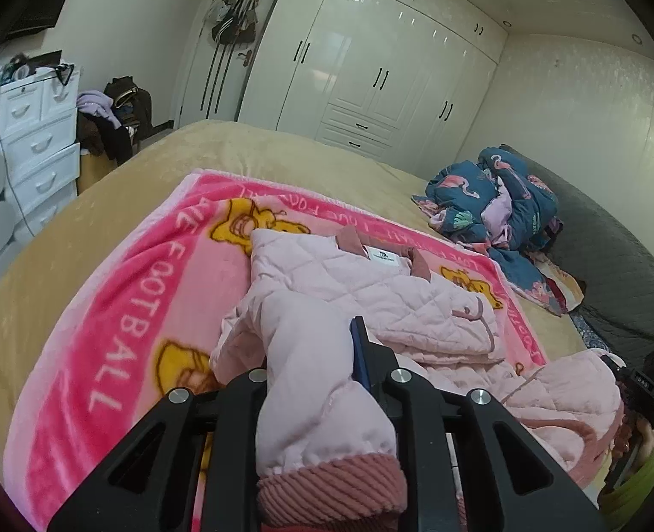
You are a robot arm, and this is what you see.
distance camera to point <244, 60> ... 2.09 m
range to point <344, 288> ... 0.39 m
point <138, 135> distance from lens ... 1.32 m
